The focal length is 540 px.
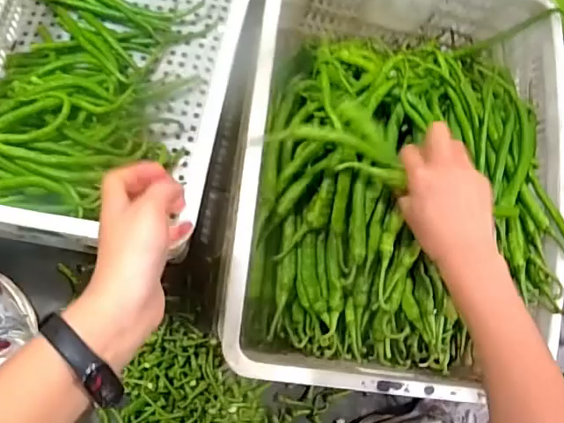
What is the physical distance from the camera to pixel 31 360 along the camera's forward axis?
0.280 meters

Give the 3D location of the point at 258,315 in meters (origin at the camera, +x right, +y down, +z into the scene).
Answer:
(-0.026, 0.117, 0.603)

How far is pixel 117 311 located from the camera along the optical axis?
30.5 cm

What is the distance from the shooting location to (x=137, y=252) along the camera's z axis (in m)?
0.318

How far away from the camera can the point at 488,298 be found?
391 millimetres

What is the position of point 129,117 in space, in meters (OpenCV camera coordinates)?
(-0.210, -0.139, 0.735)

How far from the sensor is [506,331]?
37.4cm

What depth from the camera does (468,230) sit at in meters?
0.409

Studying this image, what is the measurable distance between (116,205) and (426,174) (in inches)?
9.58

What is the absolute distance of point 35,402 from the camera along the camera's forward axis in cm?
26.7

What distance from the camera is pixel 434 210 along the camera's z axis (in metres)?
0.425

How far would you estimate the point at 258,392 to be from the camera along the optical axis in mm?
745

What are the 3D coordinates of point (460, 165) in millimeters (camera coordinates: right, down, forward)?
(147, -42, 433)
